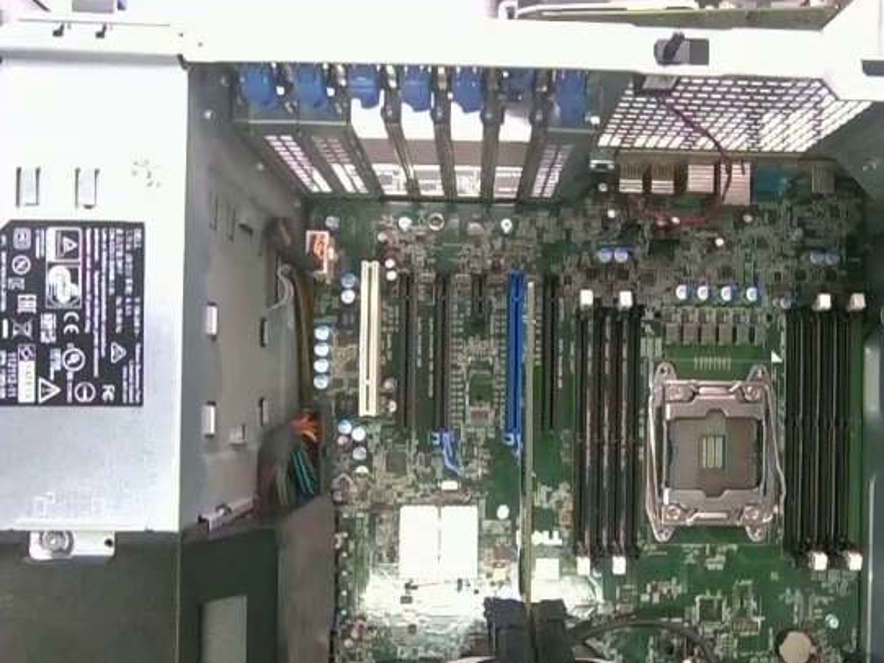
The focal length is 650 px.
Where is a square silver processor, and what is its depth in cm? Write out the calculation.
Pixel: (713, 456)
Endpoints: (714, 381), (714, 525)
Size in pixels = 525 - 381 = 144 px
Physical size ≈ 8.3 cm
Depth = focal length × physical size / size in pixels = 650 × 8.3 / 144 = 37.5 cm
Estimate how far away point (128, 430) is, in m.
0.222
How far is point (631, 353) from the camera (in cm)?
37.1
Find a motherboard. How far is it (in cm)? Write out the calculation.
Pixel: (559, 422)
Endpoints: (585, 198), (585, 621)
Size in pixels = 621 - 198 = 423 px
Physical size ≈ 24.6 cm
Depth = focal length × physical size / size in pixels = 650 × 24.6 / 423 = 37.8 cm
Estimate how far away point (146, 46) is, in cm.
21.9
